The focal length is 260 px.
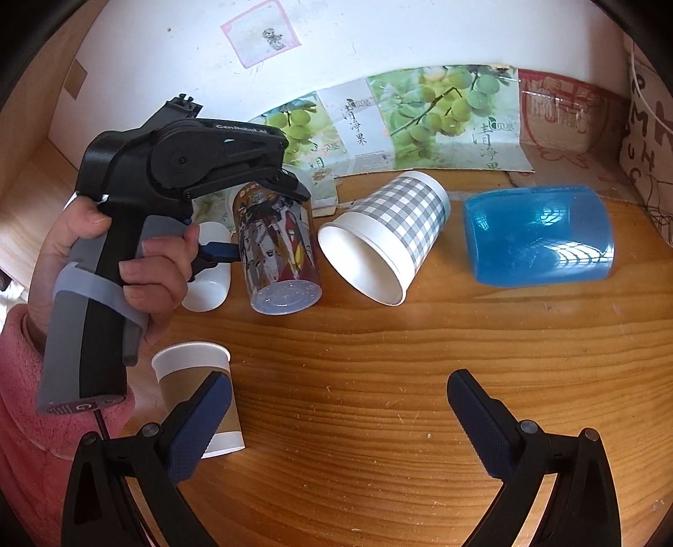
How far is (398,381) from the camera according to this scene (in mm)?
163

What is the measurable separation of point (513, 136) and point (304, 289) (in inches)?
11.21

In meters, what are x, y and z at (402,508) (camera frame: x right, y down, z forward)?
(0.039, 0.133, 0.120)

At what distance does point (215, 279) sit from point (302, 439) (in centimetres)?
16.8

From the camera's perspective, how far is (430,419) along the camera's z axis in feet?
0.469

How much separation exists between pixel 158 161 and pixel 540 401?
261 mm

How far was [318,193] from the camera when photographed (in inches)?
11.26

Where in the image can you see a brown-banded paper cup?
[197, 378]

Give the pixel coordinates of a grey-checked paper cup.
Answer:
(387, 244)

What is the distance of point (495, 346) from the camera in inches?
5.77

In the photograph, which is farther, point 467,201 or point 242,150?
point 467,201

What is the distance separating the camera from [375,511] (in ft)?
0.407

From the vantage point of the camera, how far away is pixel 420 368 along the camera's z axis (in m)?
0.161

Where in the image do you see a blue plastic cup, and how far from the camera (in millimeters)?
(539, 236), 119 millimeters

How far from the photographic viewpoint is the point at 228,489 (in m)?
0.164

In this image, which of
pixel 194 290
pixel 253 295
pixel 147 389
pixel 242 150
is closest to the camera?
pixel 242 150

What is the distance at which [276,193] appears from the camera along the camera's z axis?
0.197 metres

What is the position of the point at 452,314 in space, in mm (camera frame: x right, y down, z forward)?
(78, 13, 169)

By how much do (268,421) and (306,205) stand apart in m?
0.181

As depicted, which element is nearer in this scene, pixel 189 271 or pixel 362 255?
pixel 189 271
